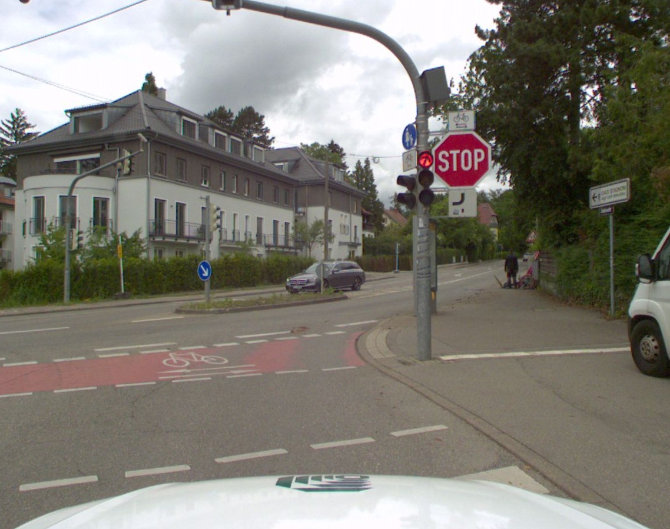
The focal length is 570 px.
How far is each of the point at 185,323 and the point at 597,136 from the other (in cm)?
1114

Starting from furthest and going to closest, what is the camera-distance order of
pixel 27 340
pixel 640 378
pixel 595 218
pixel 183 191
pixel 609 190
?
pixel 183 191 → pixel 595 218 → pixel 609 190 → pixel 27 340 → pixel 640 378

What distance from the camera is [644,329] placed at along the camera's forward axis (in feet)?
25.0

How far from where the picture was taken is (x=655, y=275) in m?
7.35

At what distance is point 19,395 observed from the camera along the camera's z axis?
645cm

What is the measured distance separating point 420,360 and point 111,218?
3156 centimetres

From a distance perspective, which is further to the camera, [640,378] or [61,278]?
[61,278]

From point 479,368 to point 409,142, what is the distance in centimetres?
373

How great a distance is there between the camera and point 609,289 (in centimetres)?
1494

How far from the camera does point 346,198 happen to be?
65491 millimetres

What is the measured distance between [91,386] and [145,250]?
27240mm

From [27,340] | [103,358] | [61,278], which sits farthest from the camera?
[61,278]

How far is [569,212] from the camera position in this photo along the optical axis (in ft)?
62.8

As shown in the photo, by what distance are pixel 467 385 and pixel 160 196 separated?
107 ft

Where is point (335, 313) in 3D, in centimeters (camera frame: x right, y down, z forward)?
(-3, 140, 1661)

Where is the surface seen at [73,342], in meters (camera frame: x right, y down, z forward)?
(-5.22, 1.53, 11.19)

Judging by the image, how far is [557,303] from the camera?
56.6 feet

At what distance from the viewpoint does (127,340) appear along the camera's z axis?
435 inches

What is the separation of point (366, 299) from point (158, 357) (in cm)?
1320

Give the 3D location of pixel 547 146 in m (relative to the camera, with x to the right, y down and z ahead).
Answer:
(6.85, -3.80, 18.80)

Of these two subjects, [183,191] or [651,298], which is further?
[183,191]

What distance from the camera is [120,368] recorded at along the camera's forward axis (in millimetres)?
8305

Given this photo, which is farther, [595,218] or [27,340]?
[595,218]
